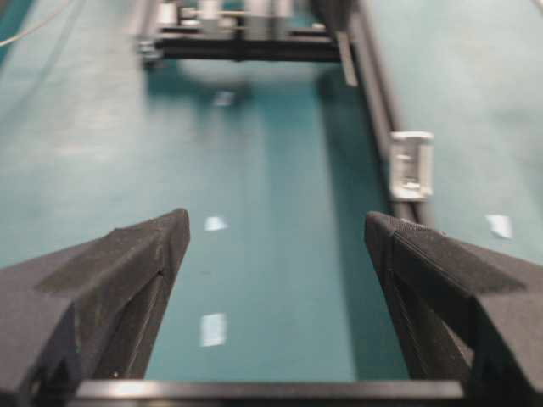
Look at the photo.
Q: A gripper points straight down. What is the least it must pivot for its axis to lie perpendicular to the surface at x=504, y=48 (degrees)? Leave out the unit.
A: 0
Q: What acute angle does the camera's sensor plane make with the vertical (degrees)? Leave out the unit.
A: 48
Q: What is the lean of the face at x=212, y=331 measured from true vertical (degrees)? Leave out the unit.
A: 89
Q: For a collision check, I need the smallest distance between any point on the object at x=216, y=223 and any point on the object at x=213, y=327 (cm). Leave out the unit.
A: 5.8
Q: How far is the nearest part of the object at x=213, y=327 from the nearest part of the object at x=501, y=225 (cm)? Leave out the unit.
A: 17.6
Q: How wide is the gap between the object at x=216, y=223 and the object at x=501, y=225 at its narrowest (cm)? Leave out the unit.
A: 16.4
